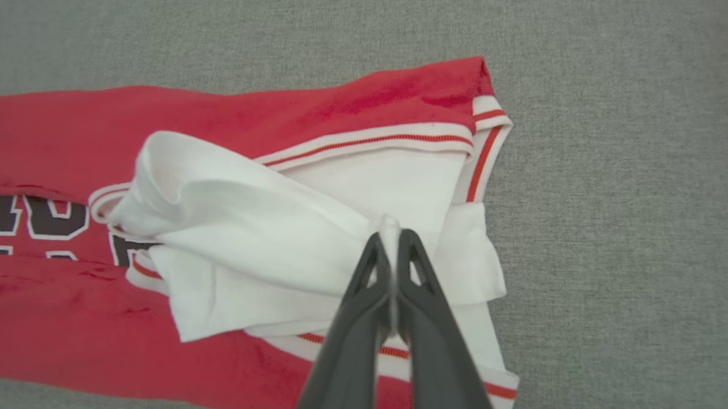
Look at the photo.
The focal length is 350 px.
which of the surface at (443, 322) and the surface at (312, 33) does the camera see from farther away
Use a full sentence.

Between the surface at (443, 322) and the surface at (312, 33), the more distant from the lens is the surface at (312, 33).

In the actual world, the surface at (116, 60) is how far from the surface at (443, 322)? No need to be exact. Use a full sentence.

The vector from the surface at (116, 60) to the surface at (443, 322) has a length of 0.25 meters.

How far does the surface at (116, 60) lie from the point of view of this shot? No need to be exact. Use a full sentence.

Measured from the camera, the surface at (116, 60) is 0.22 meters away.

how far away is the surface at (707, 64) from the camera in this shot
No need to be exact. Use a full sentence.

From the lens, the surface at (707, 64) is about 0.17 meters away.

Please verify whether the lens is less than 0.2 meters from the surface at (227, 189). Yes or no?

yes

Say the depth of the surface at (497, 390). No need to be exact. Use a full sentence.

In camera coordinates, the surface at (497, 390) has a depth of 0.14 meters.

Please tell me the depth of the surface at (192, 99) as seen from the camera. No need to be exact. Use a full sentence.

The surface at (192, 99) has a depth from the camera of 0.19 meters.

